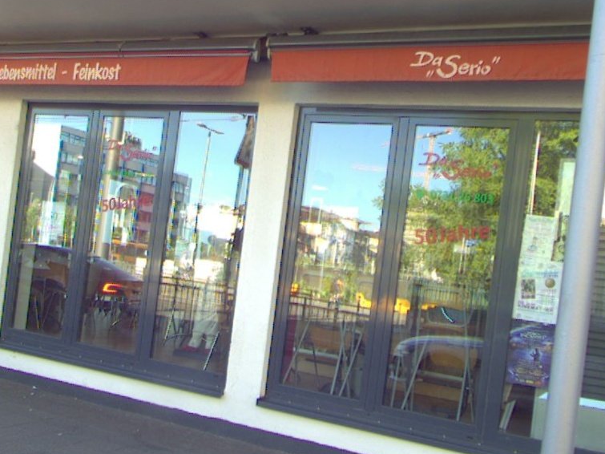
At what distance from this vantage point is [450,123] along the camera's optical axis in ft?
19.9

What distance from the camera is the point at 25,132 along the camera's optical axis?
7.76 metres

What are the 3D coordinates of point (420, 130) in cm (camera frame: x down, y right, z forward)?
(-72, 90, 637)

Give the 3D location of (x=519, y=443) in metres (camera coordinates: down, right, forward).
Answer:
(1.45, 1.49, 5.62)

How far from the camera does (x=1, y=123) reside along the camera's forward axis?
7.80 m

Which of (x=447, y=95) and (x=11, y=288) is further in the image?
(x=11, y=288)

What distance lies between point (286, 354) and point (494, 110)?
94.8 inches

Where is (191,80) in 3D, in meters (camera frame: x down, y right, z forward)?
(-1.15, -0.92, 6.49)

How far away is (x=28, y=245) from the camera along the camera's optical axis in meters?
7.89

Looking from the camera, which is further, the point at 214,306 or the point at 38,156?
the point at 214,306

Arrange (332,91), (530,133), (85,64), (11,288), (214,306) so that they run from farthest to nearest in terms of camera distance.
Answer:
(214,306) → (11,288) → (85,64) → (332,91) → (530,133)

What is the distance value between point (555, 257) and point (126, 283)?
20.4 feet

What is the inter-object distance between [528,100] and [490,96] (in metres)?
0.27

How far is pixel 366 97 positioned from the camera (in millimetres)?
6254

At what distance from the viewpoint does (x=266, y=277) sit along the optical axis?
6471mm

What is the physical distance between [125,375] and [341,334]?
6.38ft

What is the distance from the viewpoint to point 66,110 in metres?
7.54

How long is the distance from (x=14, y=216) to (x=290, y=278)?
3.10 meters

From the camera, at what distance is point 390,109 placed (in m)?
6.22

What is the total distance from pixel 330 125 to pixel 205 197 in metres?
10.4

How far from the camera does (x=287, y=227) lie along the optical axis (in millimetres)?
6499

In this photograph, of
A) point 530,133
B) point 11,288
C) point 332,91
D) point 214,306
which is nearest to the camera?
point 530,133

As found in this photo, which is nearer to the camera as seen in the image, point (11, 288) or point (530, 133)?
point (530, 133)
